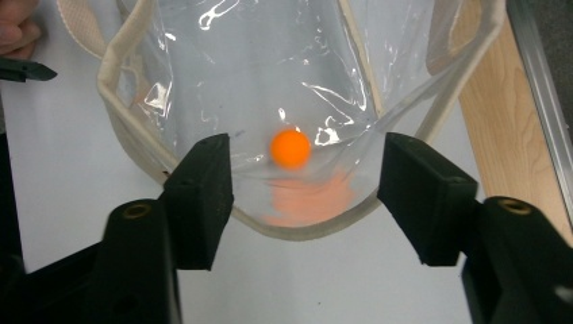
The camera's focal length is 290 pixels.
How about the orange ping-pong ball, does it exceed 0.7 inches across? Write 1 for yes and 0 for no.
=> 1
